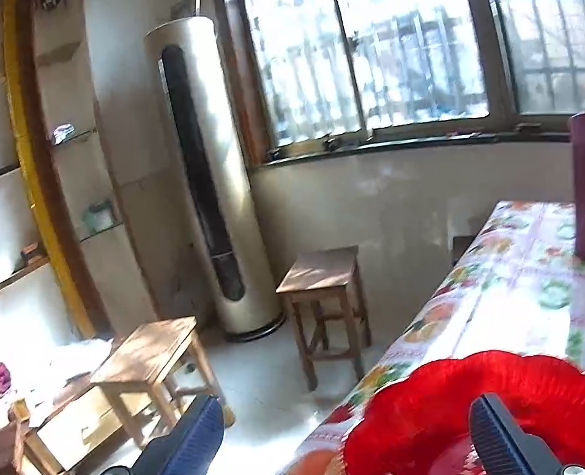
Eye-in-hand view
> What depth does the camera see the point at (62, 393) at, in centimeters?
121.7 cm
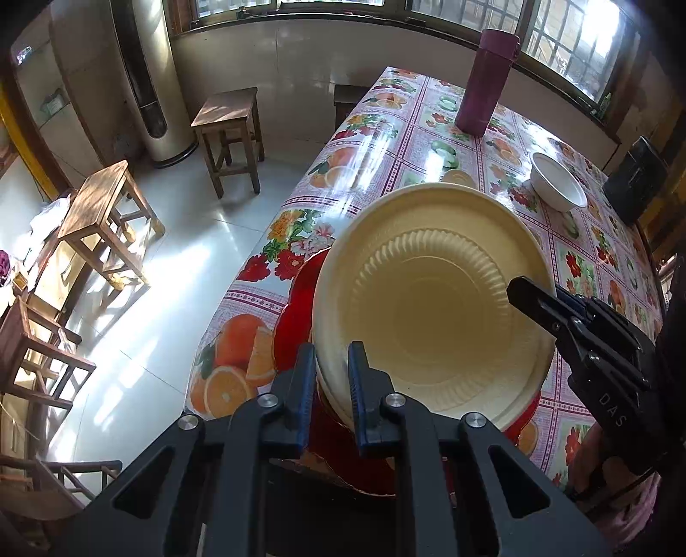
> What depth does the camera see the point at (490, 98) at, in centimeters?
30.8 cm
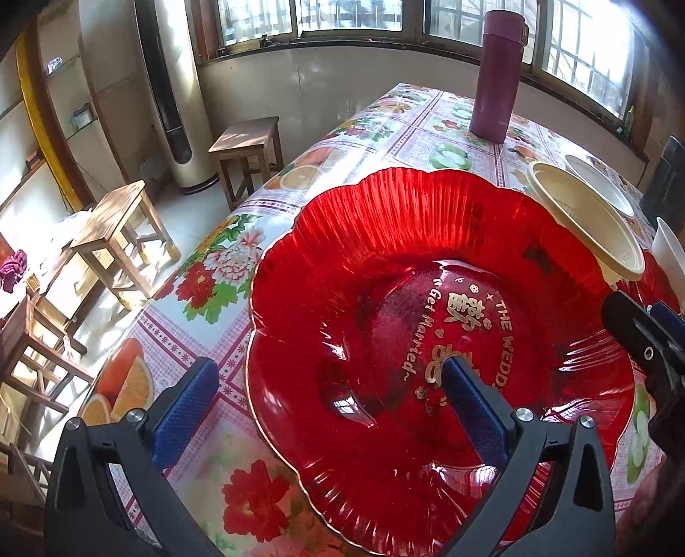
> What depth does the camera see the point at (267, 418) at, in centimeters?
6.9 cm
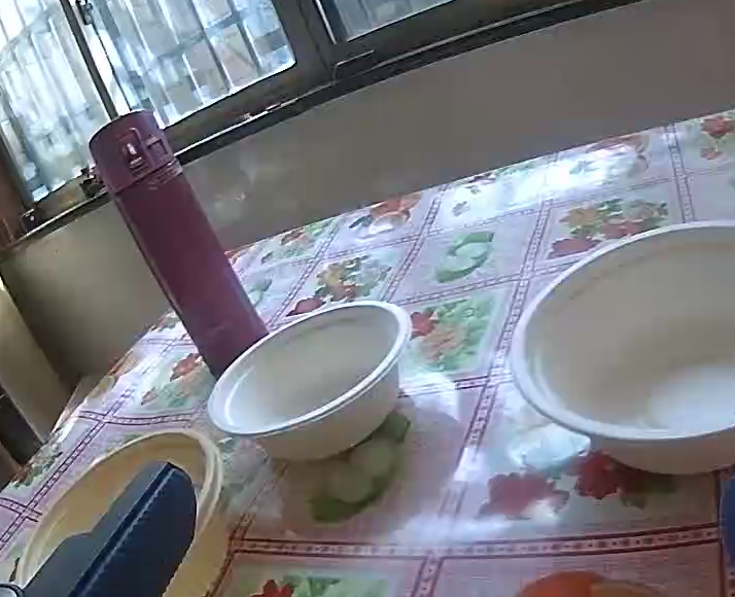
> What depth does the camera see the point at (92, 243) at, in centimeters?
181.0 cm
